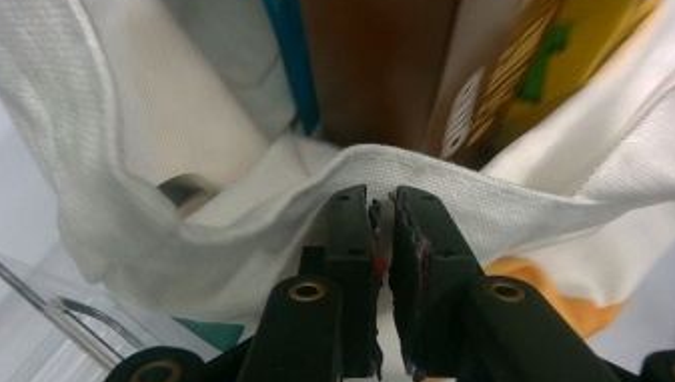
Q1. Camera distance of the point at (x=593, y=139)?
a. 60.4 centimetres
b. 13.5 centimetres
c. 6.4 centimetres
d. 28.5 centimetres
A1. b. 13.5 centimetres

Q2. Which sits in front relative to the camera, the point at (x=121, y=333) or the point at (x=449, y=293)?
a. the point at (x=449, y=293)
b. the point at (x=121, y=333)
A2. a. the point at (x=449, y=293)

Q3. Let me know the depth of the point at (x=235, y=81).
a. 19.5 centimetres
b. 40.5 centimetres
A3. a. 19.5 centimetres

Q4. I want the depth gap: how far behind the point at (x=443, y=355) is the point at (x=635, y=311)?
a. 20.2 centimetres
b. 9.3 centimetres
c. 2.0 centimetres
d. 4.3 centimetres
A4. b. 9.3 centimetres

Q5. How much distance separates the camera from the point at (x=197, y=323)?
a. 8.6 centimetres
b. 17.6 centimetres
A5. b. 17.6 centimetres

